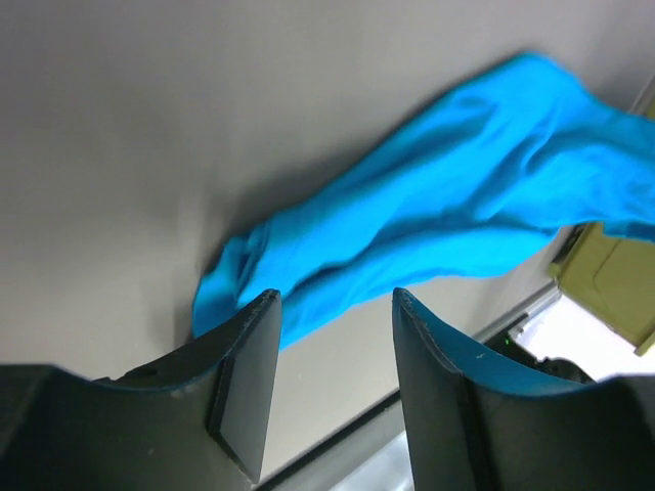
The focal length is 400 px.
What's the camera depth reading for point (x=603, y=321)? About 600 mm.
Say how much deeper point (x=607, y=261) sits than point (x=325, y=74). About 409 mm.
Roughly how far is point (x=504, y=65) from point (x=607, y=261) in the actual scene? About 465 mm.
Under 130 mm from the camera, point (x=498, y=117)? (Y/N) N.
Where along the depth axis is point (x=56, y=135), counting from the camera? About 111 mm.
How far into the scene is point (x=504, y=65), counting from the camera? About 230 mm.
